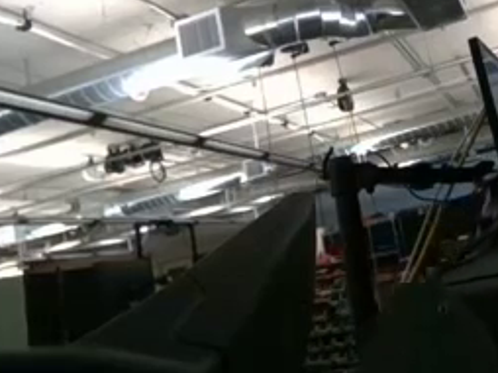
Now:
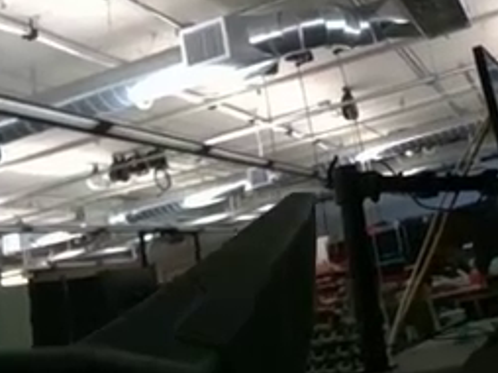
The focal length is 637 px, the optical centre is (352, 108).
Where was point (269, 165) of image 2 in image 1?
[265, 157]
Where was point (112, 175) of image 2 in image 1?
[107, 167]
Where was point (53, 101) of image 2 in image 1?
[48, 92]
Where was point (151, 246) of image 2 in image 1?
[147, 238]
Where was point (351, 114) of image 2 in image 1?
[347, 106]
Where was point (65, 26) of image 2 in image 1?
[59, 17]
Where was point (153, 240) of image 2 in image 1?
[149, 232]
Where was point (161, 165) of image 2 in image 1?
[156, 157]
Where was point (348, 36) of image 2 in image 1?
[343, 27]
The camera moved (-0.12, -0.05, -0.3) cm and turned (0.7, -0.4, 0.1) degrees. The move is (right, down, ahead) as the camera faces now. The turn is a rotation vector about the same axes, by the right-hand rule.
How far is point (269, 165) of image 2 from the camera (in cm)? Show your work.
In image 1: (265, 157)
Lens distortion: small
Corrected for the turn = (265, 157) rotated by (-0.7, 0.4, -0.1) degrees = (270, 165)
Disparity in x = 270 - 269 = 1 px, too small to triangulate
Depth by eye ~ 544.0 cm
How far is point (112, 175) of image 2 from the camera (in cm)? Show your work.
In image 1: (107, 167)
Lens distortion: small
Corrected for the turn = (107, 167) rotated by (-0.7, 0.4, -0.1) degrees = (112, 175)
Disparity in x = 112 - 112 = 0 px, too small to triangulate
Depth by eye ~ 533.2 cm
